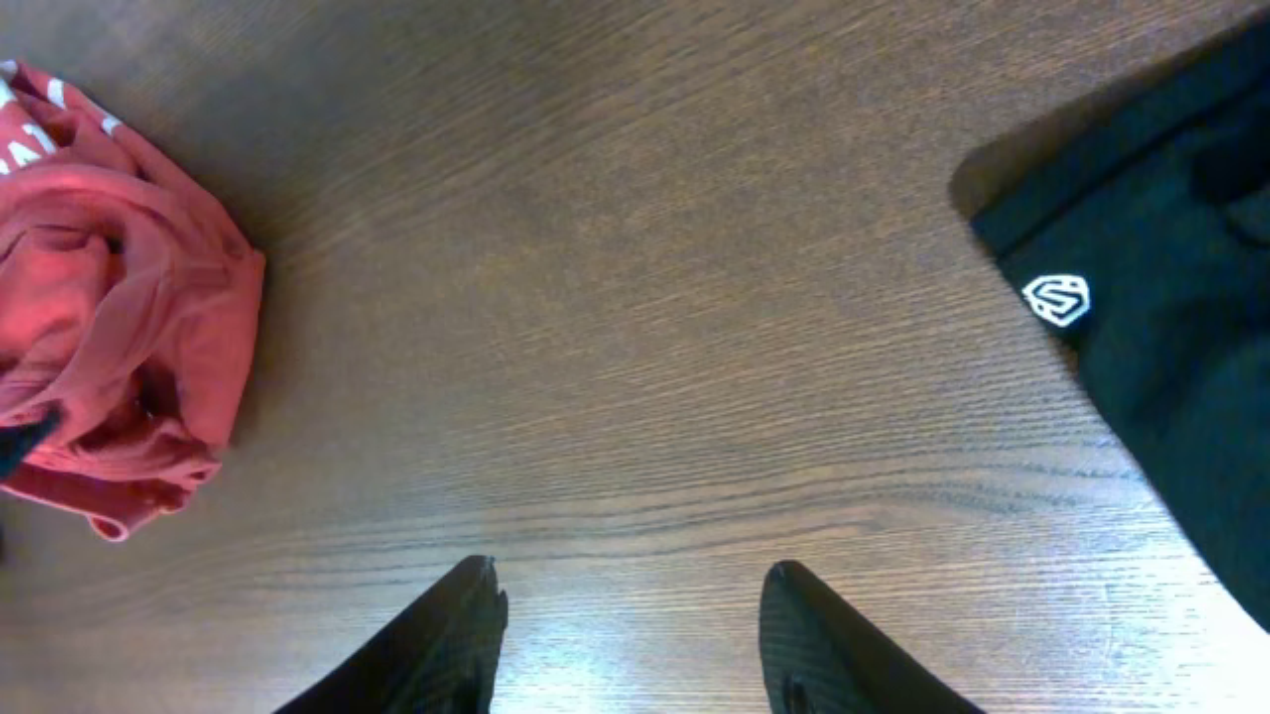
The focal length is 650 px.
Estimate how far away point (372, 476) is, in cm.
33.9
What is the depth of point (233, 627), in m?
0.42
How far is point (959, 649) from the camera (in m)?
0.23
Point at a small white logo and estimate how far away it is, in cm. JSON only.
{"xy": [1056, 294], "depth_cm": 18.8}
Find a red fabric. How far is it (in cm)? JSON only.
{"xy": [129, 260], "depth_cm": 30.1}
